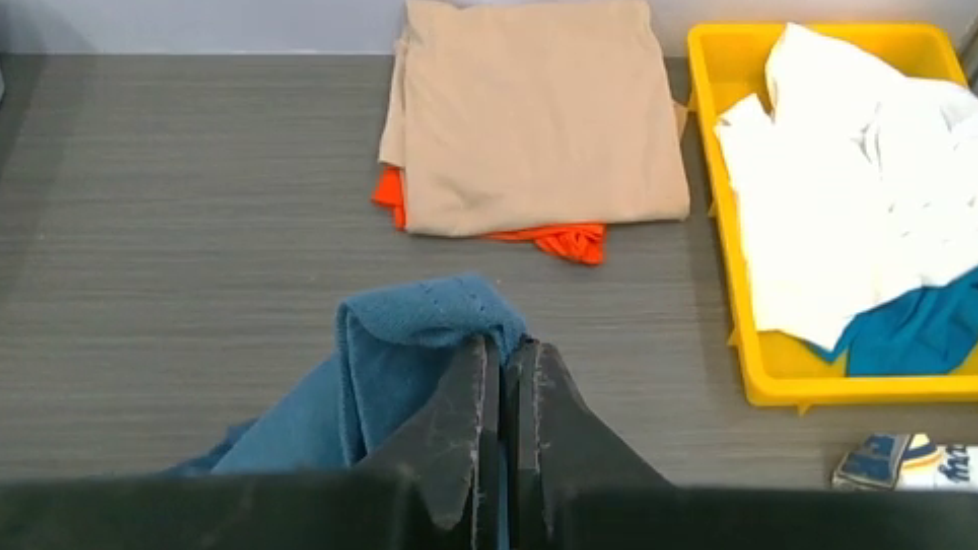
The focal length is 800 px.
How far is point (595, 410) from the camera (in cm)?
61.0
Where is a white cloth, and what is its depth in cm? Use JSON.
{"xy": [871, 183], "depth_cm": 65.1}
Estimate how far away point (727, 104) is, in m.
0.764
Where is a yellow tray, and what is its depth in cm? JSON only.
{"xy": [912, 390], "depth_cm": 55.6}
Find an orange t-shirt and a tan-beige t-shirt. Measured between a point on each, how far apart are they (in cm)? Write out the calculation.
Orange t-shirt: at (556, 240), depth ≈ 67.1 cm
Tan-beige t-shirt: at (530, 112), depth ≈ 71.2 cm
Offset across the image ≈ 11.8 cm
Depth offset = 71.2 - 67.1 = 4.1 cm
Straight-line distance = √(offset across the image² + depth offset²) = √(11.8² + 4.1²) = 12.5 cm
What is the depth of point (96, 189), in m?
0.715
